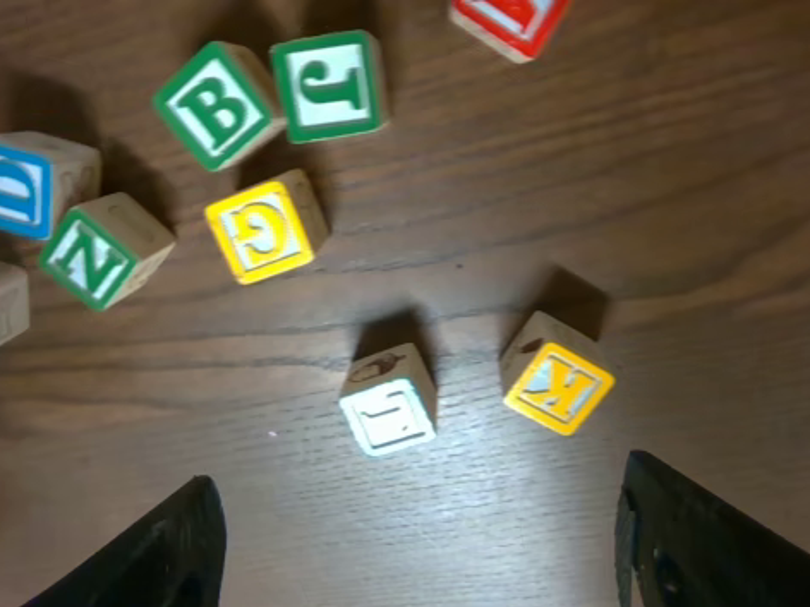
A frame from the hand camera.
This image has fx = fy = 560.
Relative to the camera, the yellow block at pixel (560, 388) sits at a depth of 20.4 cm.
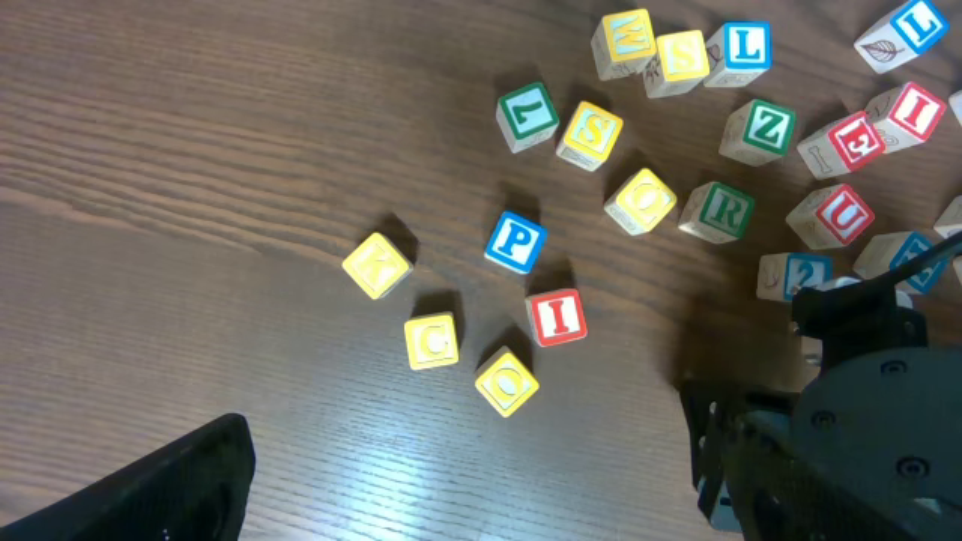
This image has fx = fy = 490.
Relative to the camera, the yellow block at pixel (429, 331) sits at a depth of 29.6 cm.
